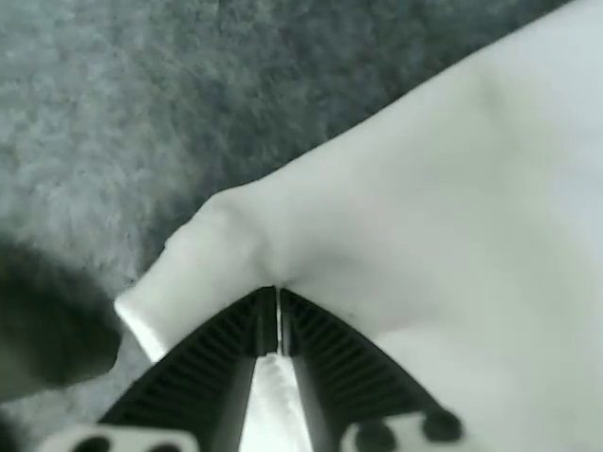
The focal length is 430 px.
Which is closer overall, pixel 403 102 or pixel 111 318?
pixel 403 102

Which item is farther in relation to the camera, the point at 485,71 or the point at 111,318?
the point at 111,318

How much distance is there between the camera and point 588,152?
0.106 metres

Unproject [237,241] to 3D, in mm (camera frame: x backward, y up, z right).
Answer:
(-112, -4, -17)

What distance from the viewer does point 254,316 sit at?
0.114m

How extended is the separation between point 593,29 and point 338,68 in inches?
2.46

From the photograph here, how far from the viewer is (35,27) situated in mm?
106

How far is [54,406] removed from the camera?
141 millimetres

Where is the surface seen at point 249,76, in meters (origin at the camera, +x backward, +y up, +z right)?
(-0.109, 0.038, -0.013)

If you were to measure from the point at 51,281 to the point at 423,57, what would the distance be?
0.397 feet

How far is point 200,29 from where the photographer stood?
0.106m

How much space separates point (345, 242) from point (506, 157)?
0.149 feet

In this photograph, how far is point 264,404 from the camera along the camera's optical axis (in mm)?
126

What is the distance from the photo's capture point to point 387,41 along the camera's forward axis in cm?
10.6

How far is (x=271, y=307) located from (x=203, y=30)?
2.89 inches

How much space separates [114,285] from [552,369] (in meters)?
0.129

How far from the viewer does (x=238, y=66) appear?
0.108 m

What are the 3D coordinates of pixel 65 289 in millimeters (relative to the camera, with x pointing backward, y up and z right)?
(-127, -19, -70)

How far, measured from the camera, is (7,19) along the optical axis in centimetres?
10.6

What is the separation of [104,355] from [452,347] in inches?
4.00
